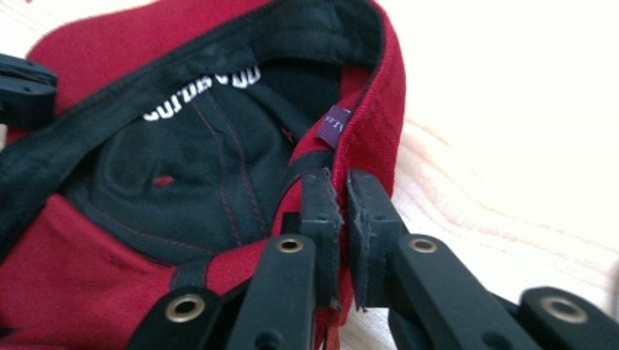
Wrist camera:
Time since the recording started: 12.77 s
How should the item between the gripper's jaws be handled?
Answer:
Pinch its fabric edge firmly enough to hold it, but lift gently so that it keeps its shape.
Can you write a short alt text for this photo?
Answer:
Black gripper jaws pinch the edge of a red cap with a dark lining on a pale surface.
Depth ordering question: pixel [94, 63] in front of pixel [556, 72] relative to the camera?
Answer:
No.
Pixel [286, 239] vs pixel [100, 72]: is the first one nearer the camera?
Answer:
Yes.
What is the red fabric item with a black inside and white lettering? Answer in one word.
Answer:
Cap
Is distance camera to the cap near [219, 131] smaller than 250 mm?
Answer:
Yes.
Which one is closer up, pixel [460, 80] or pixel [537, 261]?
Answer:
Pretty sure it's pixel [537, 261].
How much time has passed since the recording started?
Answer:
12.77 s
